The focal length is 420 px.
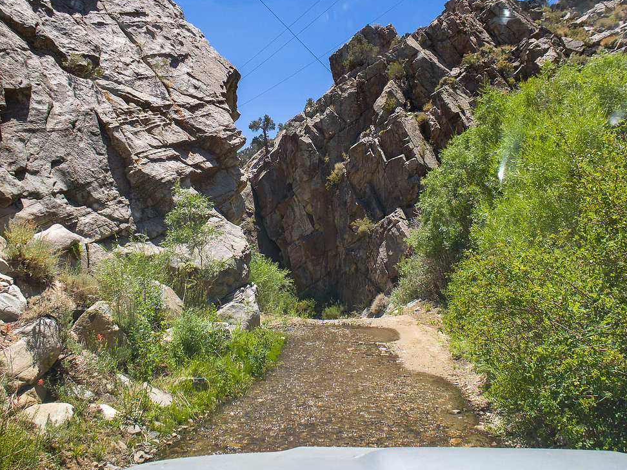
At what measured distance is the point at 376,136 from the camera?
1574 inches

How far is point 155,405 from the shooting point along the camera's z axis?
8060mm

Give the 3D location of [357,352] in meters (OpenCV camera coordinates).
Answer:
(1.62, 4.27, 15.65)

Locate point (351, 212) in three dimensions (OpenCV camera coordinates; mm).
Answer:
(3884, -2396, 42954)

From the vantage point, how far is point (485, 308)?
7246 mm

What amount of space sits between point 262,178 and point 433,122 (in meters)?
23.3

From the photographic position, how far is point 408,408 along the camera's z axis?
31.0 feet

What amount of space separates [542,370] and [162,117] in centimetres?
1797

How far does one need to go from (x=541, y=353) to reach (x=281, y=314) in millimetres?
20703

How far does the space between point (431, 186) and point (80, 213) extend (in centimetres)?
1828

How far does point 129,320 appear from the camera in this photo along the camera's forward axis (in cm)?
982

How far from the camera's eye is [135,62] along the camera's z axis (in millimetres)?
19383

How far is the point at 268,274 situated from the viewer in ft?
83.8

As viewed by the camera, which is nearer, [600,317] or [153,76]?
[600,317]

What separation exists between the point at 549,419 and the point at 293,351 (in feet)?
36.2

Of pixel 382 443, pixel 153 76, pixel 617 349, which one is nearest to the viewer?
pixel 617 349

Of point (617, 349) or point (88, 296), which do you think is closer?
point (617, 349)

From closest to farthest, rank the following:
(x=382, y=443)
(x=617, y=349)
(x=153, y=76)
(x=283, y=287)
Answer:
1. (x=617, y=349)
2. (x=382, y=443)
3. (x=153, y=76)
4. (x=283, y=287)

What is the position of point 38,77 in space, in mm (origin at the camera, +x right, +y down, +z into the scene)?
(-9669, -5574, 14441)

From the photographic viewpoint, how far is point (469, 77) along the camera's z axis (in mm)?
36618

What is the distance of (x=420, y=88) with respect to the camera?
3884cm

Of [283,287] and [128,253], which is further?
[283,287]

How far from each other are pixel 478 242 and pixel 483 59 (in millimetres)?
31551
